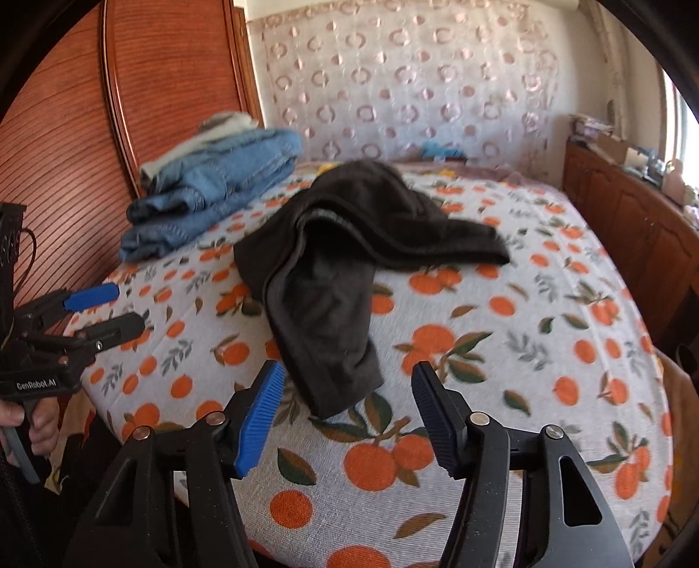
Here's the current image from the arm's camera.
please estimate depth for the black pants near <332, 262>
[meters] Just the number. 0.210
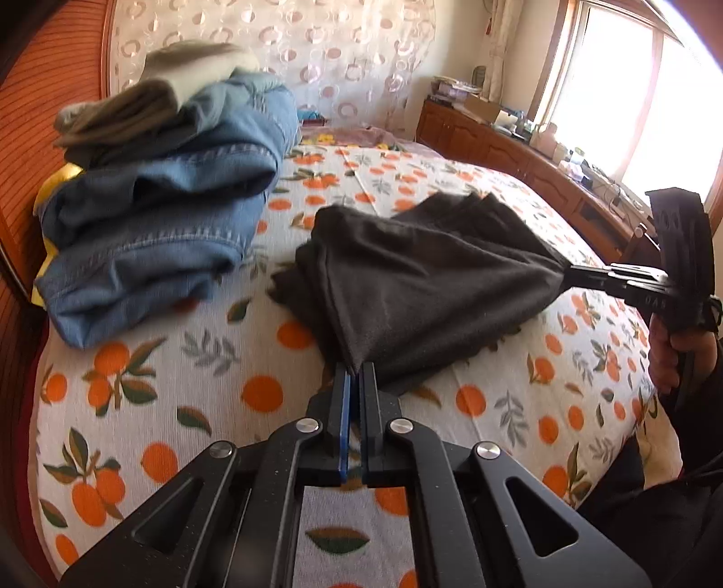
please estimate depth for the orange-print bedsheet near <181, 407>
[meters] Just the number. 0.115
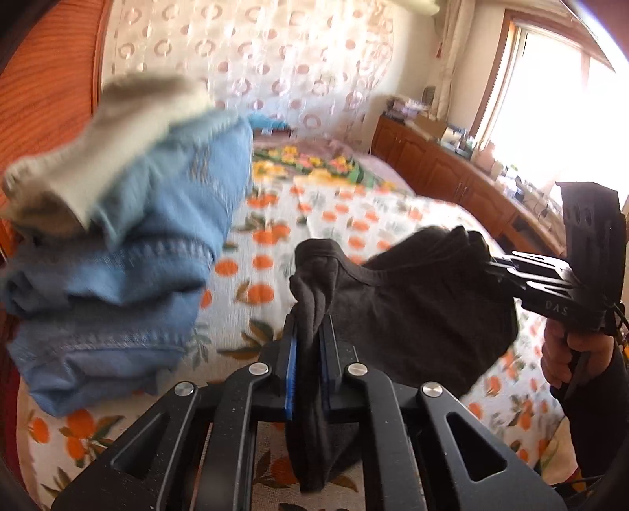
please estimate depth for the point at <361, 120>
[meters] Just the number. 1.889
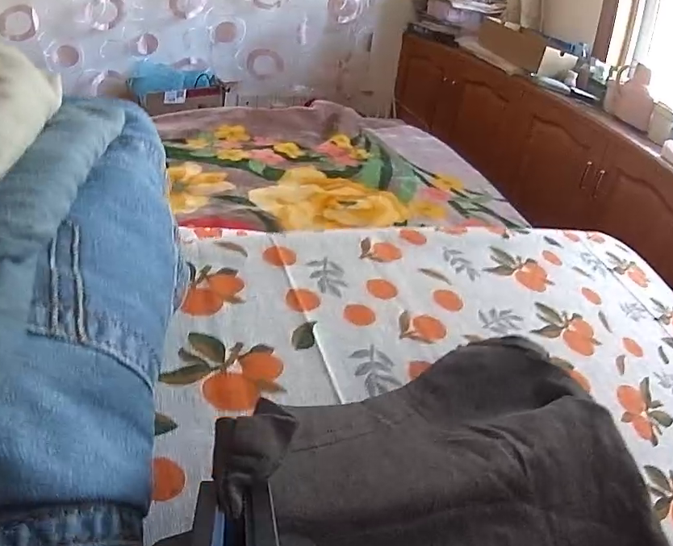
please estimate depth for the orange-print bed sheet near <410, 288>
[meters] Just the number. 0.327
